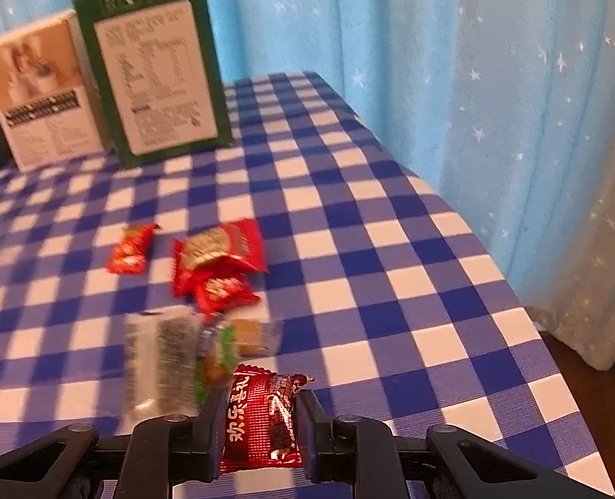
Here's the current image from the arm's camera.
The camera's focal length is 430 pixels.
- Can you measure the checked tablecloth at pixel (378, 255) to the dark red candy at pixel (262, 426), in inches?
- 8.0 inches.
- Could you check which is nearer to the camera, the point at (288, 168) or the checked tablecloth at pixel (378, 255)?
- The checked tablecloth at pixel (378, 255).
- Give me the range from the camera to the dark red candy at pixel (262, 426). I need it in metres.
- 0.125 metres.
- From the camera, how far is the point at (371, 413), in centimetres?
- 21.6 centimetres.
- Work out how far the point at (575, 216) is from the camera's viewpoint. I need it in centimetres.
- 87.8 centimetres.
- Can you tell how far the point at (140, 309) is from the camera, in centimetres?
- 28.3 centimetres.
